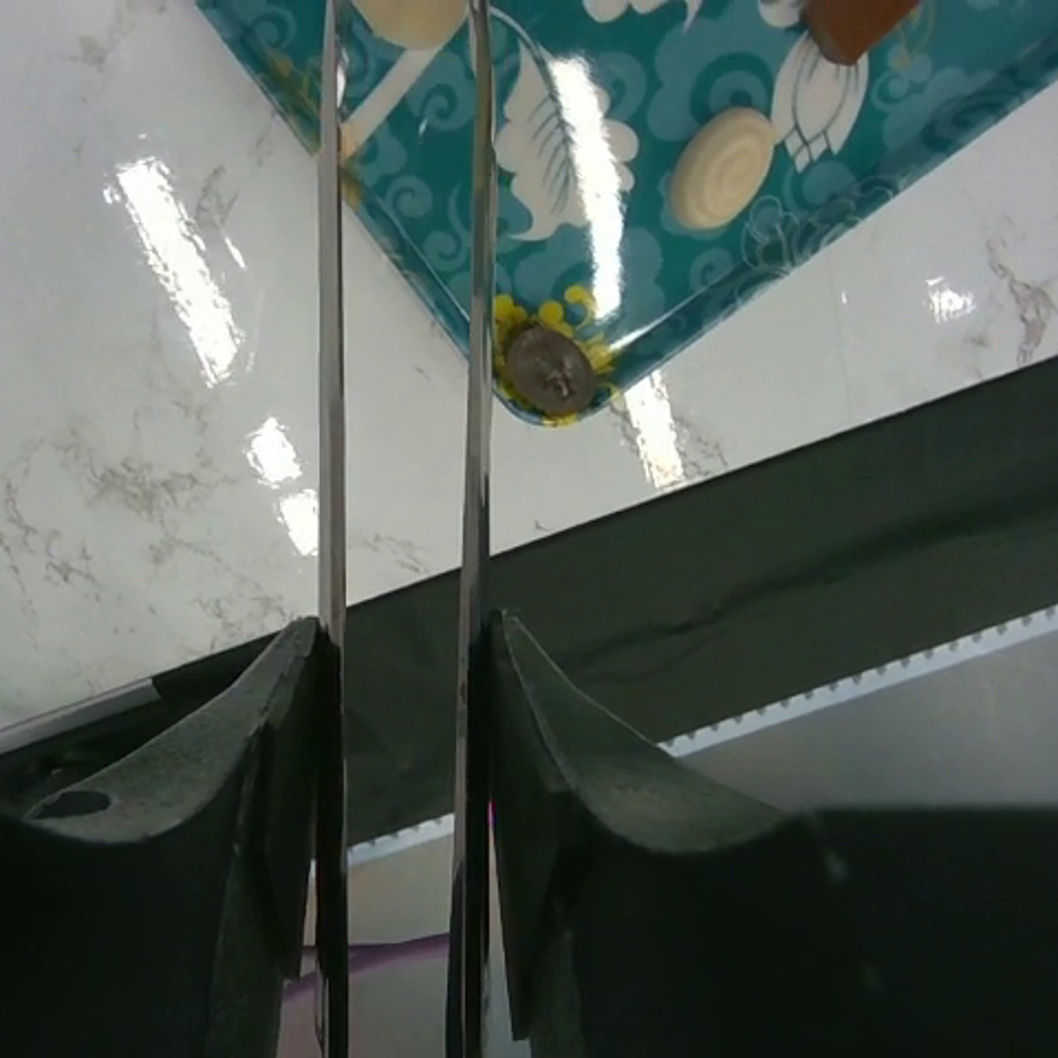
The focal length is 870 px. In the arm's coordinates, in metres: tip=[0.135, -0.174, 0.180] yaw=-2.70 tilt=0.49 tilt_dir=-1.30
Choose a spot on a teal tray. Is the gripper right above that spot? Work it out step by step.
Teal tray: pixel (607, 82)
Where the gripper would land: (363, 396)
Gap right in the picture ≈ 0.077 m
Gap up in the picture ≈ 0.101 m
Picture right, in the arm's axes = (cos(yaw), sin(yaw)) = (cos(-2.70), sin(-2.70)) = (-0.904, -0.427)
Picture up, in the arm's axes = (-sin(yaw), cos(yaw)) = (0.427, -0.904)
Move = gap right × picture right + gap up × picture up = 0.077 × (-0.904, -0.427) + 0.101 × (0.427, -0.904) = (-0.026, -0.124) m
New position = tip + move = (0.135, -0.174) + (-0.026, -0.124) = (0.109, -0.298) m
Distance to move = √((-0.026)² + (-0.124)²) = 0.127 m
Lined up (within 0.02 m)? 0.127 ≥ 0.02, so no
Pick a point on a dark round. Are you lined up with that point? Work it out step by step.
Dark round: pixel (547, 373)
Where the gripper would land: (363, 396)
Gap right in the picture ≈ 0.061 m
Gap up in the picture ≈ 0.011 m
Picture right, in the arm's axes = (cos(yaw), sin(yaw)) = (cos(-2.70), sin(-2.70)) = (-0.904, -0.427)
Picture up, in the arm's axes = (-sin(yaw), cos(yaw)) = (0.427, -0.904)
Move = gap right × picture right + gap up × picture up = 0.061 × (-0.904, -0.427) + 0.011 × (0.427, -0.904) = (-0.050, -0.036) m
New position = tip + move = (0.135, -0.174) + (-0.050, -0.036) = (0.085, -0.210) m
Distance to move = √((-0.050)² + (-0.036)²) = 0.062 m
Lined up (within 0.02 m)? 0.062 ≥ 0.02, so no
